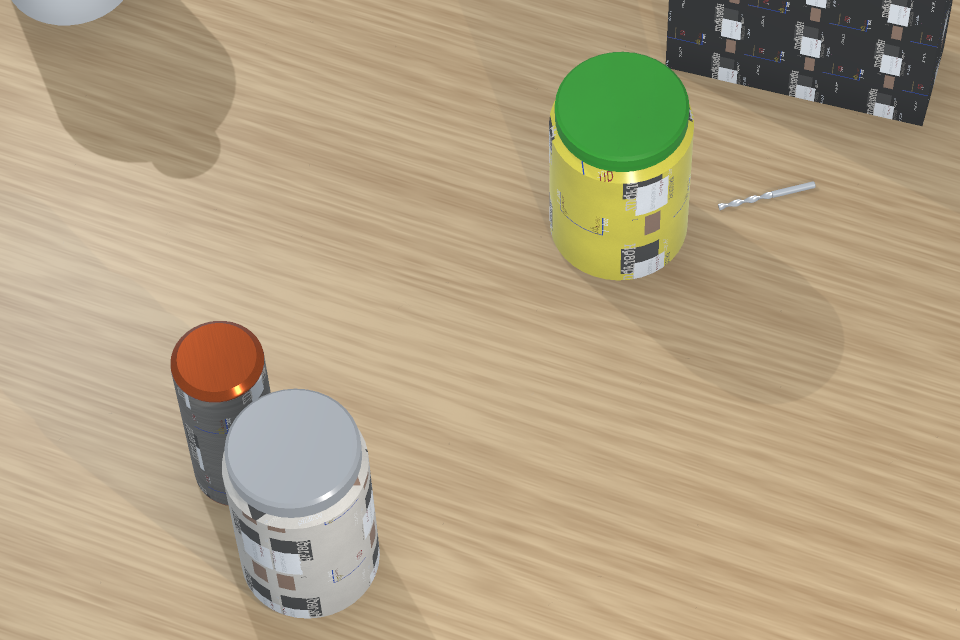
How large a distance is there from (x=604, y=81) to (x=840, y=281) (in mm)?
207

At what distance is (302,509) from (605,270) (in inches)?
12.11

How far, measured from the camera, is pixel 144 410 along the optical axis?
5.813 ft

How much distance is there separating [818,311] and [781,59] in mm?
170

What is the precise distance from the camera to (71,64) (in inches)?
75.17

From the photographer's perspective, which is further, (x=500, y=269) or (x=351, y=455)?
(x=500, y=269)

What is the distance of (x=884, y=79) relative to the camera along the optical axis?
1836mm

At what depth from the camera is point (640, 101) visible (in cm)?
171.9

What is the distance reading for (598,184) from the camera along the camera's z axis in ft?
5.639

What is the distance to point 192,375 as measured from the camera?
162.8cm

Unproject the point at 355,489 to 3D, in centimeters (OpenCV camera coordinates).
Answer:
(-6.9, 9.3, 160.2)

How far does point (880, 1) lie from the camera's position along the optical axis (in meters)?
1.772

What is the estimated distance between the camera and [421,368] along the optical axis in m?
1.783

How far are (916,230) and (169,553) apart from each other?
0.508 meters

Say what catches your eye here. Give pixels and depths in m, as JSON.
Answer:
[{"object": "jar", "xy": [301, 503], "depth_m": 1.579}]

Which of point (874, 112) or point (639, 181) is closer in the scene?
point (639, 181)

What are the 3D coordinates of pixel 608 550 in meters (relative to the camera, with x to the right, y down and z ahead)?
(0.076, 0.136, 1.715)

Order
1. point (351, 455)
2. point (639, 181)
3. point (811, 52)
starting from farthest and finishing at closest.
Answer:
point (811, 52)
point (639, 181)
point (351, 455)
